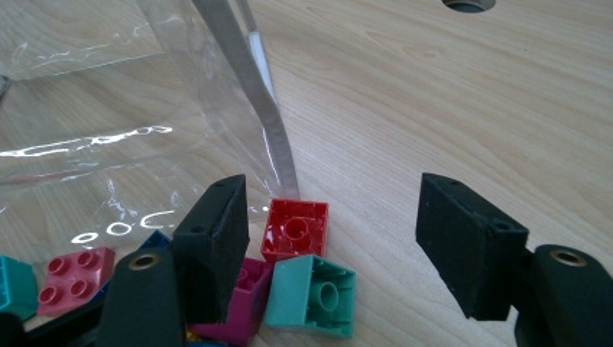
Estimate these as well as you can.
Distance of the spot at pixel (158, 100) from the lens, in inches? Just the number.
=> 10
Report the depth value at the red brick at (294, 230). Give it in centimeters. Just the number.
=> 17
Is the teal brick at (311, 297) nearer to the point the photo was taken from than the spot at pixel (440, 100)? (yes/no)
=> yes
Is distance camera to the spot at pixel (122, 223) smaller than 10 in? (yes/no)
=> yes
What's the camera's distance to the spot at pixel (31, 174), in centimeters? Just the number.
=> 23
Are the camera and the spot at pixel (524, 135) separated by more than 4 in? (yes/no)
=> yes
